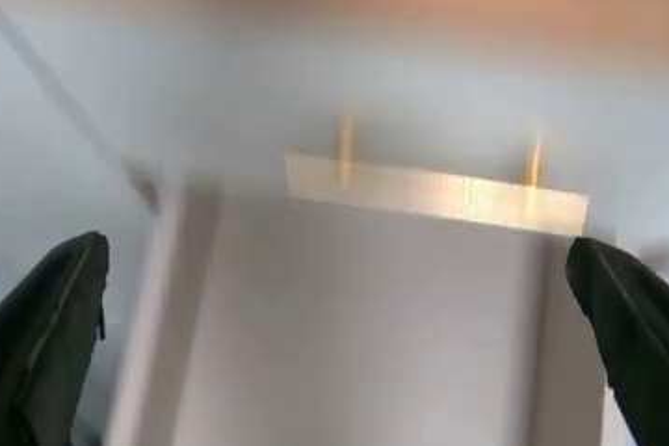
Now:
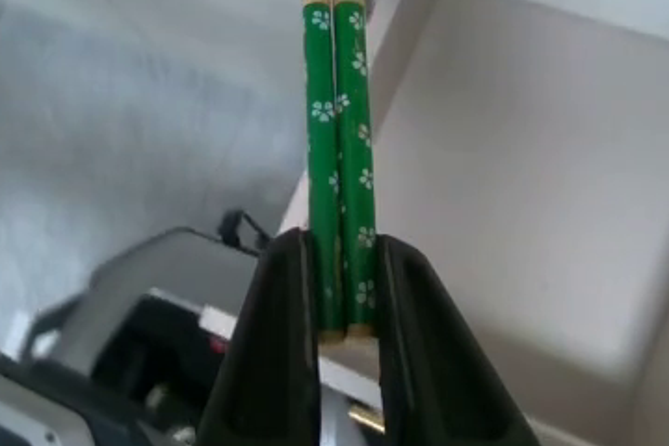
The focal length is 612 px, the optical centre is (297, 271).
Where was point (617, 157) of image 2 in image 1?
[443, 301]
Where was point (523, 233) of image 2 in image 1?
[371, 398]
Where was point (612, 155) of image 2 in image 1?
[437, 300]
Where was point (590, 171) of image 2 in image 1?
[421, 319]
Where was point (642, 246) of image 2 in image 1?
[488, 385]
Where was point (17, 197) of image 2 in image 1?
out of view
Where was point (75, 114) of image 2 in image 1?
out of view
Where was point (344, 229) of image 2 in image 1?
moved
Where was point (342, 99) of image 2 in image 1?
moved
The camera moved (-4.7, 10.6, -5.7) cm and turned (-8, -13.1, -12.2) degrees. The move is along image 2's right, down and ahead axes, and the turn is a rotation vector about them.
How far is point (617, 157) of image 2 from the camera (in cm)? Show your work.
In image 1: (443, 301)
Lens distortion: small
With the camera's turn undone = (443, 301) rotated by (8, 13.1, 12.2) degrees = (600, 263)
Shift in y = 263 - 157 = 106 px
Pixels from centre = 263 - 271 = -8 px
Depth = (focal length * move down - pixels from centre * move ahead) / shift = (612 * 10.6 - (-8) * (-5.7)) / 106 = (6487.2 - 45.6) / 106 = 6441.6 / 106 = 60.8 cm
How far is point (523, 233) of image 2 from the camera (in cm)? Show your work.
In image 1: (371, 398)
Lens distortion: small
With the camera's turn undone = (371, 398) rotated by (8, 13.1, 12.2) degrees = (495, 343)
Shift in y = 343 - 233 = 110 px
Pixels from centre = 343 - 271 = 72 px
Depth = (focal length * move down - pixels from centre * move ahead) / shift = (612 * 10.6 - 72 * (-5.7)) / 110 = (6487.2 - (-410.4)) / 110 = 6897.6 / 110 = 62.7 cm
